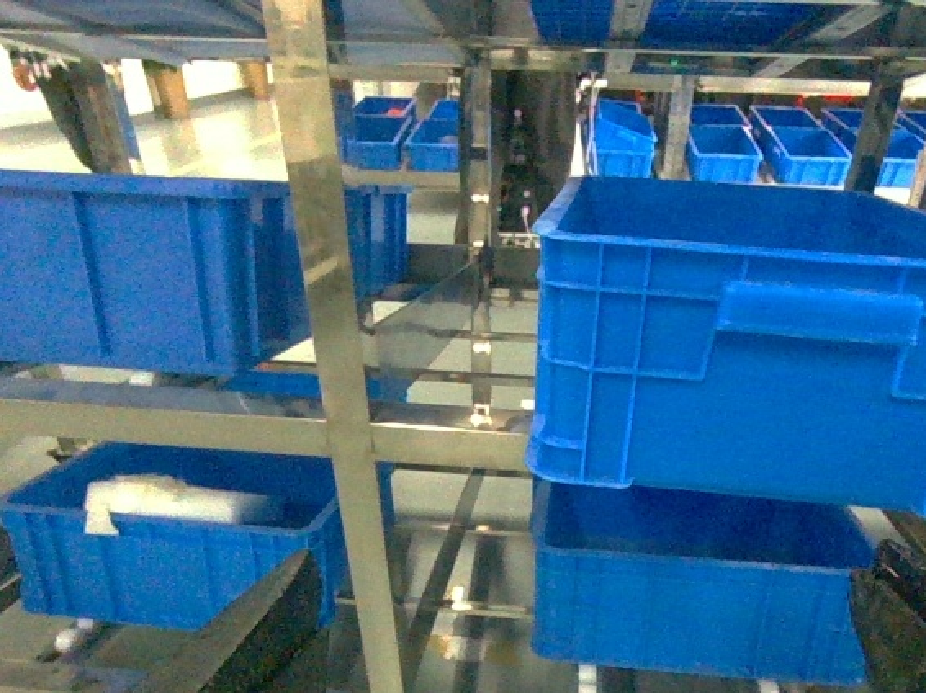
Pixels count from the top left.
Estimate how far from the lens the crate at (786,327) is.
around 37.6 centimeters
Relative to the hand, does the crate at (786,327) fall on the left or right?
right
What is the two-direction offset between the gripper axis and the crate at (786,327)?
right: 13.3 centimeters / down: 8.0 centimeters
